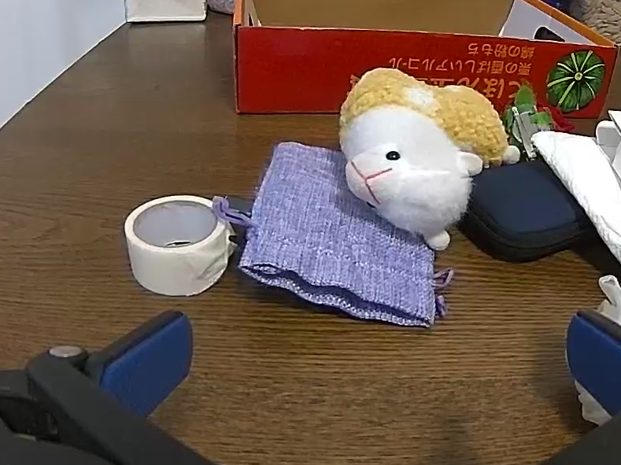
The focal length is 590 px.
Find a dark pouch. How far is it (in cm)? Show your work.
Pixel: (523, 215)
Edge pixels: (463, 230), (570, 195)
Apparent size = √((570 − 463)² + (230 − 195)²) = 113 px
Actual size ≈ 6.5 cm
Depth = focal length × actual size ÷ apparent size = 590 × 6.5 ÷ 113 = 33.9 cm
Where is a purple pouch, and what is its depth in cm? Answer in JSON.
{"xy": [316, 244], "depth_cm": 26.9}
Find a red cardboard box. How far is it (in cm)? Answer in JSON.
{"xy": [304, 38], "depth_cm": 42.5}
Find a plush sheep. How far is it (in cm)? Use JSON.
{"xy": [417, 141], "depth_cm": 29.0}
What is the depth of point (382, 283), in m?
0.262
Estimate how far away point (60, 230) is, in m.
0.296
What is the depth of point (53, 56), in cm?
84.9
